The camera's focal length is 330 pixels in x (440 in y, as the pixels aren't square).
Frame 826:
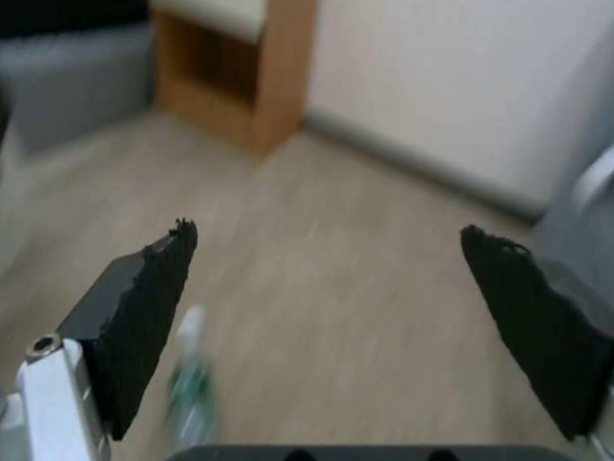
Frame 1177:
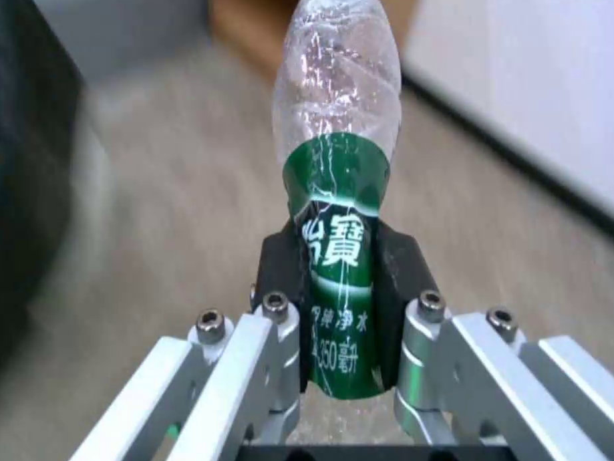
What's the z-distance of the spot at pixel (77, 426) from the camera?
roughly 38.5 centimetres
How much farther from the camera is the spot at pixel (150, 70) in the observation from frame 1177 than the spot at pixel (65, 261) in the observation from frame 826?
18.3 centimetres
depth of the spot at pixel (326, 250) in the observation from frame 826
roughly 74.4 centimetres
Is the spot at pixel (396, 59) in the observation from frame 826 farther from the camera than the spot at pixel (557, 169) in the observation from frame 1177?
yep
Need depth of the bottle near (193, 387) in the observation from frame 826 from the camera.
roughly 40.7 centimetres
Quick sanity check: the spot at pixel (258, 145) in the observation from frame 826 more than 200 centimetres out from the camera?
nope
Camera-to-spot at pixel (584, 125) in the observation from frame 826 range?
roughly 89.4 centimetres
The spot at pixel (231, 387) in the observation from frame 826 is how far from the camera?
roughly 48.1 centimetres
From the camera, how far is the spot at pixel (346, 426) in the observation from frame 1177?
roughly 44.5 centimetres
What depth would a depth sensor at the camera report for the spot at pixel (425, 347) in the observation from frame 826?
roughly 60.6 centimetres
